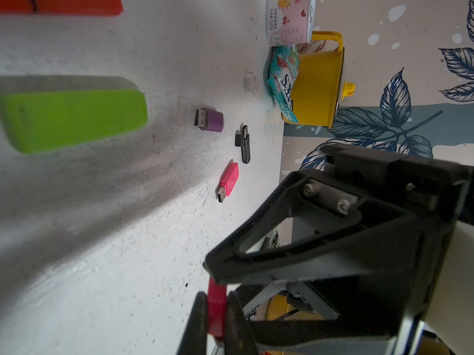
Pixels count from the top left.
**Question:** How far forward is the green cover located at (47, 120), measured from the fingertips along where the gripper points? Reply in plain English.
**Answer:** Only counting the approach direction, the green cover located at (47, 120) is forward of the fingertip plane by 1 centimetre.

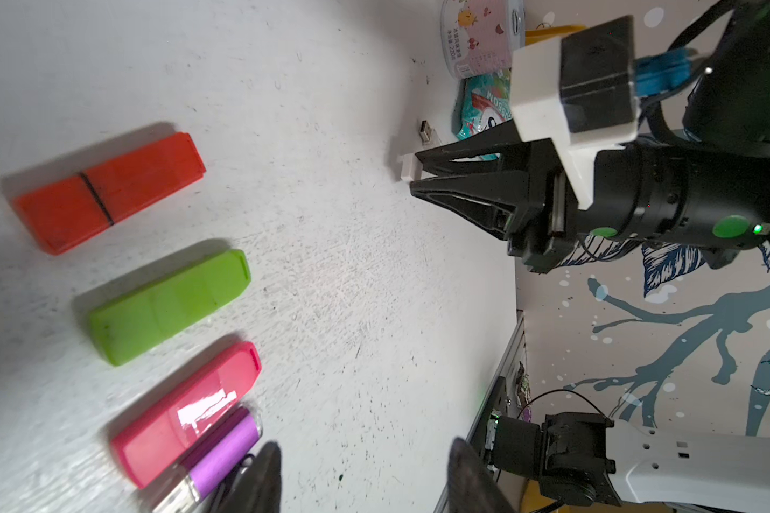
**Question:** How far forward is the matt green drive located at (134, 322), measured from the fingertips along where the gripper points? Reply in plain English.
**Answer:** Only counting the approach direction, the matt green drive located at (134, 322) is forward of the fingertip plane by 3 centimetres.

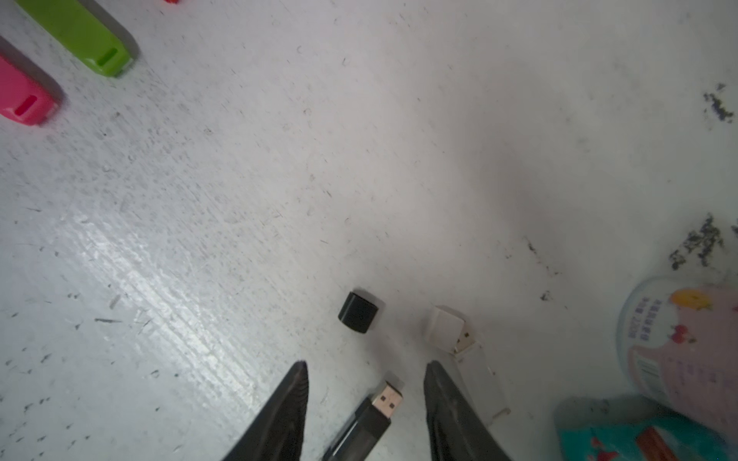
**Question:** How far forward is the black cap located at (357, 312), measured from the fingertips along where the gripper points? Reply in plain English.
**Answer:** Only counting the approach direction, the black cap located at (357, 312) is forward of the fingertip plane by 4 centimetres.

